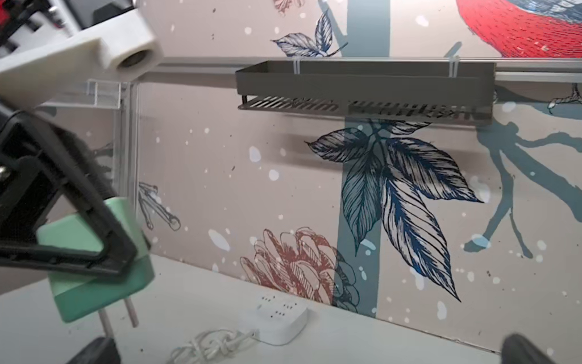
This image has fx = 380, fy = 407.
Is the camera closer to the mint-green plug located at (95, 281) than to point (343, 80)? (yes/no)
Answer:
yes
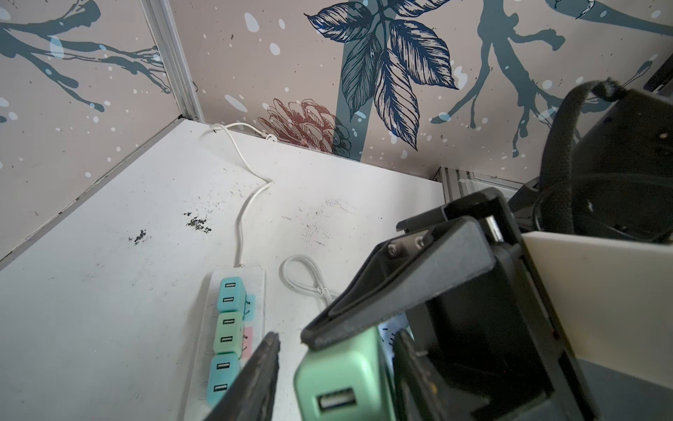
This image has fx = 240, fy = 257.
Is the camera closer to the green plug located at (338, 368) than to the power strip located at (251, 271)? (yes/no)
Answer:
yes
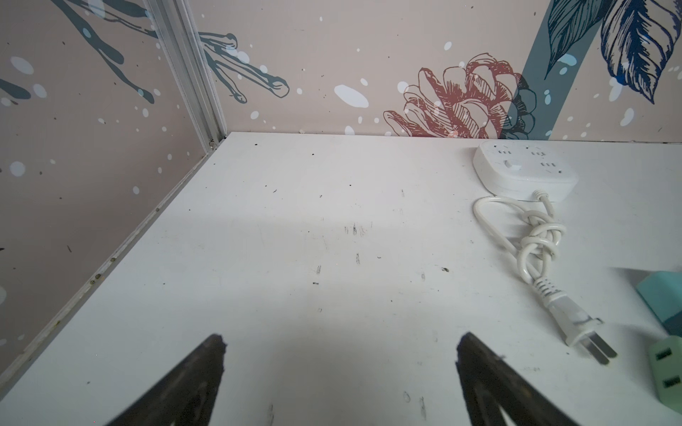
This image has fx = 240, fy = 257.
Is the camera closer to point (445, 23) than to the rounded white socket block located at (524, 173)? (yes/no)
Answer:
no
